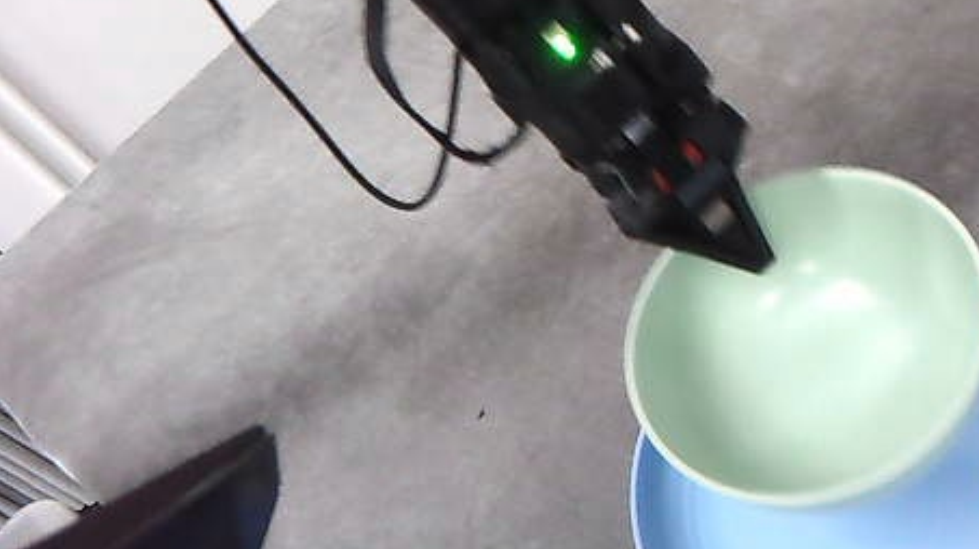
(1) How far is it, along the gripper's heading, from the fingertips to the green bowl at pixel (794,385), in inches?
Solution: ~9.1 in
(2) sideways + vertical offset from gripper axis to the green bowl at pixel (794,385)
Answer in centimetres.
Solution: right: 6.2 cm, down: 12.8 cm
